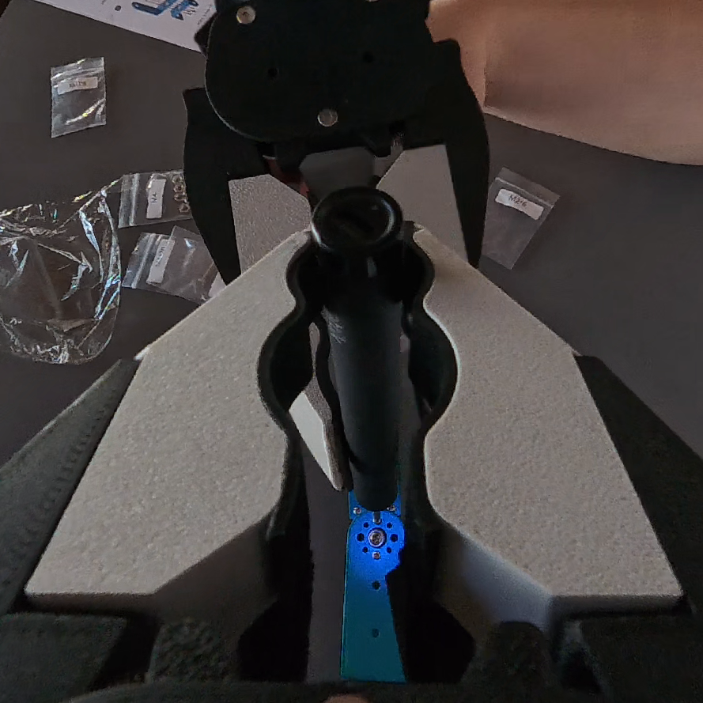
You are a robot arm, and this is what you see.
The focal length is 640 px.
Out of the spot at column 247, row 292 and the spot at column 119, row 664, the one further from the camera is the spot at column 247, row 292.
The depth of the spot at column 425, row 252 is 4.7 inches.
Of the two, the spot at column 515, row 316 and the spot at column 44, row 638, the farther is the spot at column 515, row 316.
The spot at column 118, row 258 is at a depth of 16.0 inches.
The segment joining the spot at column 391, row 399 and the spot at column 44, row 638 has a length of 4.3 inches.
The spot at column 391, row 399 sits 6.5 inches from the camera.
